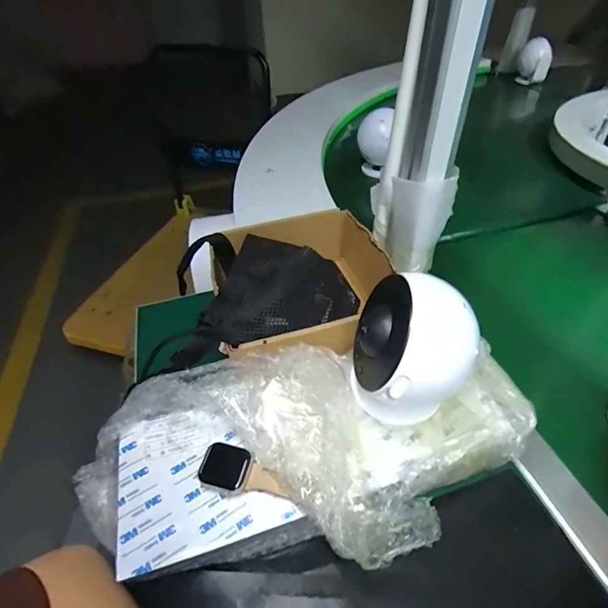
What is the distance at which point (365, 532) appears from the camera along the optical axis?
264mm

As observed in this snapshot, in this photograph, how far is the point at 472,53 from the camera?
315 mm

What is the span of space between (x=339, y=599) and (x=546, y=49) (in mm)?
1616

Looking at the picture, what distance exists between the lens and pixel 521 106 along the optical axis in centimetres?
134.3

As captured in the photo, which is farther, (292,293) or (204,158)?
(204,158)

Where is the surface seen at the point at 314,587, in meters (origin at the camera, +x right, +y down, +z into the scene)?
(0.008, 0.211, 0.277)

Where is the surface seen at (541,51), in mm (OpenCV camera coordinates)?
(784, -835, 1231)

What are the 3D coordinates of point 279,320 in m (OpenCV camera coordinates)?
(-0.024, 0.016, 0.363)

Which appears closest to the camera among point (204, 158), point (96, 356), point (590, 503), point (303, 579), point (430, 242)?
point (303, 579)

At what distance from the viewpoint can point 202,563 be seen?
279 millimetres

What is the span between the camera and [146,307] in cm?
51.7

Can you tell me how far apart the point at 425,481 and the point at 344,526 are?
7.2cm

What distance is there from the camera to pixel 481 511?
0.320 meters

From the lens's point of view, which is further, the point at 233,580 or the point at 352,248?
the point at 352,248

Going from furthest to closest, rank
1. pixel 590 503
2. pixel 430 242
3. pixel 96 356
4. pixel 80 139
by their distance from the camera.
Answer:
pixel 96 356
pixel 80 139
pixel 430 242
pixel 590 503

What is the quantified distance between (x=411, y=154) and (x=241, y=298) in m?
0.241

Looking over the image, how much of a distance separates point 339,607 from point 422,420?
15.4 cm

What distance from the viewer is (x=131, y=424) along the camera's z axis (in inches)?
13.29

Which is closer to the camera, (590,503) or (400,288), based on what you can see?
(400,288)

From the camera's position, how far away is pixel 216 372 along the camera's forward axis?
347 mm

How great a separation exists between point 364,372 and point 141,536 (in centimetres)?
21.2

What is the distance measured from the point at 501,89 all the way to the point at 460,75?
135.7 cm

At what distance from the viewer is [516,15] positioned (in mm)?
1305
